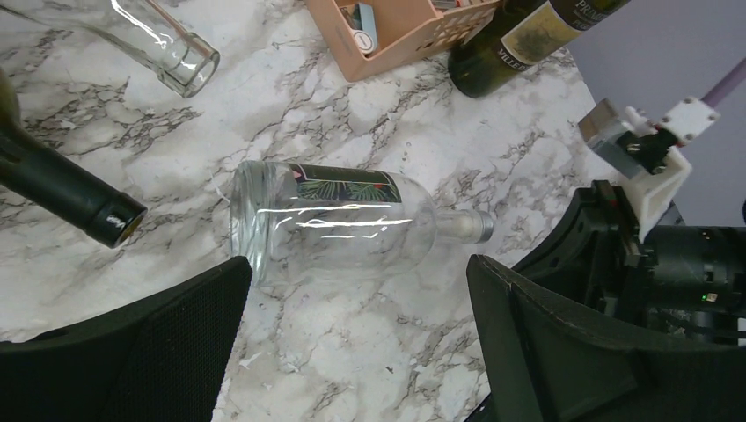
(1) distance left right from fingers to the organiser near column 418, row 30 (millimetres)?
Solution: 49 millimetres to the right
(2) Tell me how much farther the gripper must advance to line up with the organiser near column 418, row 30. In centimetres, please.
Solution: 27.7 centimetres
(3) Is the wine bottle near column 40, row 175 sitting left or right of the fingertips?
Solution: left
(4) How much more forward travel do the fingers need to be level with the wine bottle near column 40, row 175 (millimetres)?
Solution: 60 millimetres
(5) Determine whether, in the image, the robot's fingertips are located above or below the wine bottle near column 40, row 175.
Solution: below
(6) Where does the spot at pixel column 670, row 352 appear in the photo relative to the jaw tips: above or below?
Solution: below
